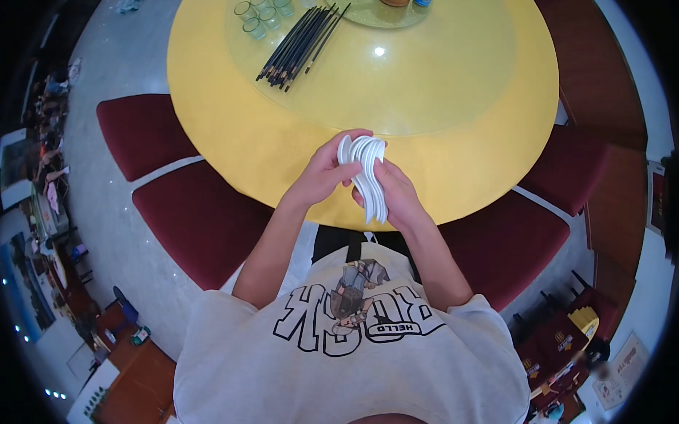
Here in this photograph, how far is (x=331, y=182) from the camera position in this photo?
0.294m

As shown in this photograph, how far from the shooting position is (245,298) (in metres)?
0.340

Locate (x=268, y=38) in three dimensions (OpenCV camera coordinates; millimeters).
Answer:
(-203, -490, 471)

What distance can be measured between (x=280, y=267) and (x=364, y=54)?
54.7 cm

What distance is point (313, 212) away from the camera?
631 mm

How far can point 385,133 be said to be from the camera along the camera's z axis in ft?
1.789

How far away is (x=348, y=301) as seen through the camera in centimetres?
32.5

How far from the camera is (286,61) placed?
48.6cm

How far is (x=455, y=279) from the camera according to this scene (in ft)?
1.080

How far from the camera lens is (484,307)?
29.6 centimetres

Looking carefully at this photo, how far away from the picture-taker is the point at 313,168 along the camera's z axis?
310 mm

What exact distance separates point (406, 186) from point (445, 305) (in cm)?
22.3

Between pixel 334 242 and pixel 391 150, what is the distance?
30.5 cm

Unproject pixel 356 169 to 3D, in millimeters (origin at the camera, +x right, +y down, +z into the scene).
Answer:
(22, -56, 292)

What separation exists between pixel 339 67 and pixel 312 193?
400 millimetres

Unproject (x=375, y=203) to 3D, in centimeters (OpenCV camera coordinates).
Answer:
(5.4, -1.2, 33.6)
